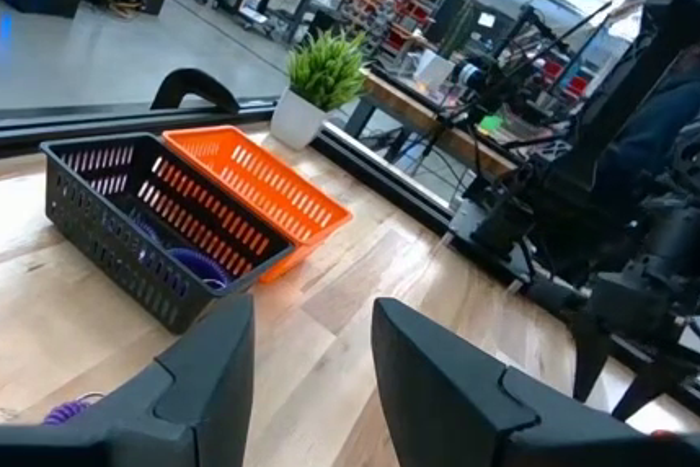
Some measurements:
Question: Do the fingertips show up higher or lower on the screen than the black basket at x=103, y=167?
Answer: lower

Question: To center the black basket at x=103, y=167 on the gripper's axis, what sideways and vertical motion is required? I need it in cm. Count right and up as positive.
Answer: (-14.1, -3.4)

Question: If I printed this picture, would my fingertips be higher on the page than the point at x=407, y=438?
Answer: yes

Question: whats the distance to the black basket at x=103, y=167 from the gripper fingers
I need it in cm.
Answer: 32.5

